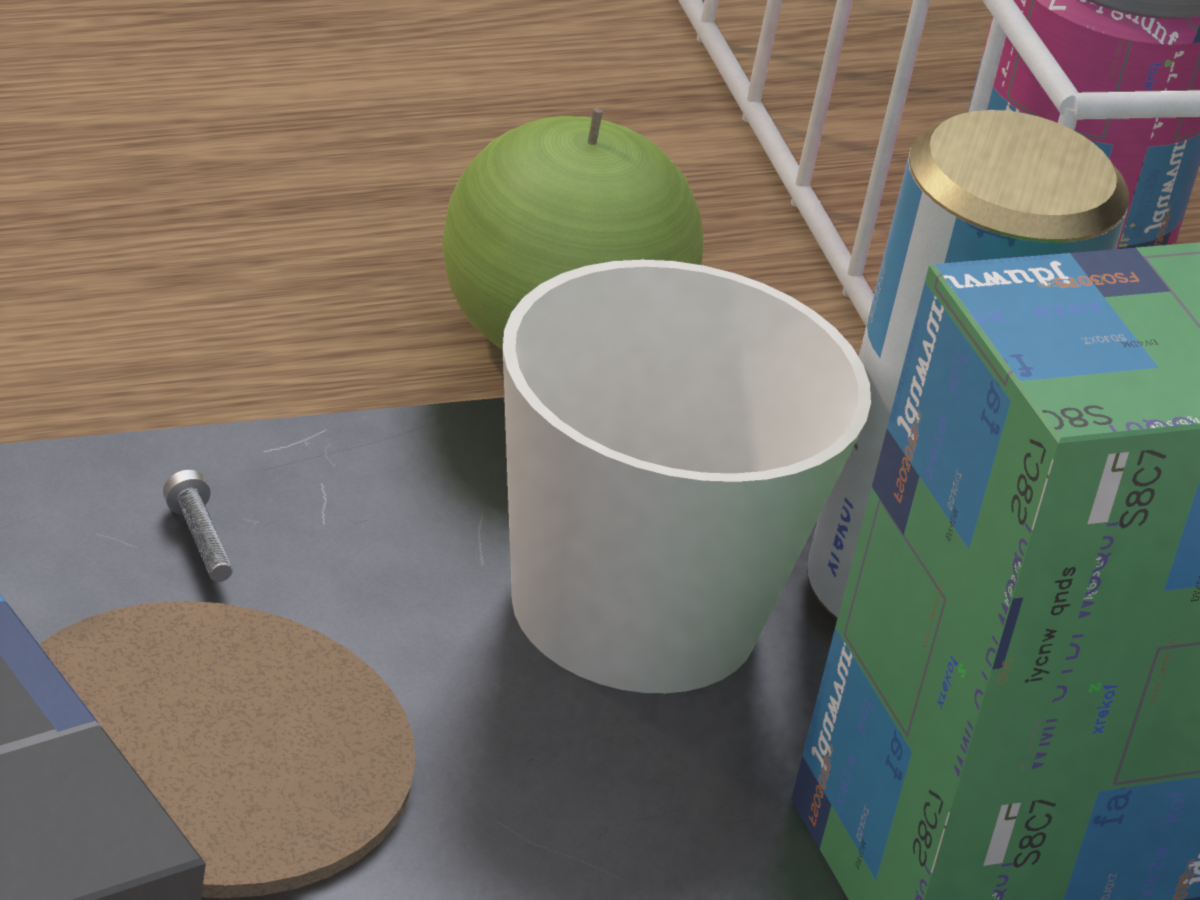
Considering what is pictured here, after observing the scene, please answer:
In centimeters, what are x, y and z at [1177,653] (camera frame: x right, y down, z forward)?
(12.5, 4.4, 79.4)

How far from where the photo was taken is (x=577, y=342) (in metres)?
0.913

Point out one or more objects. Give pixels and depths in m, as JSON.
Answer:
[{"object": "bolt", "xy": [191, 504], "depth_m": 0.918}, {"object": "coaster", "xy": [246, 736], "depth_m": 0.859}]

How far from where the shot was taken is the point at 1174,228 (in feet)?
3.413

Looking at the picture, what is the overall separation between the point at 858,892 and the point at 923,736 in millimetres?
56

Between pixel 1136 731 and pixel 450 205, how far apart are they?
0.273 meters

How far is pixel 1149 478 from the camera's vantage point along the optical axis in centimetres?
75.6

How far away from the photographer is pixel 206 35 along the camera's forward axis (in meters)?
1.115

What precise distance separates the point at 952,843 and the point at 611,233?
0.734ft

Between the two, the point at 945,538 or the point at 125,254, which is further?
the point at 125,254

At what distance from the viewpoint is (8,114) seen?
1.062m

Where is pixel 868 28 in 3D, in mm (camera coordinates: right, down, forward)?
(86, -136, 1184)

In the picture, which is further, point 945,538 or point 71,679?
point 71,679

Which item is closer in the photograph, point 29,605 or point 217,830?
point 217,830

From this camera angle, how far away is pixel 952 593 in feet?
2.590

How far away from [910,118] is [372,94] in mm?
169

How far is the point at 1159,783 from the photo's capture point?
32.27 inches

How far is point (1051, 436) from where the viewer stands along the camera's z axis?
2.437 ft
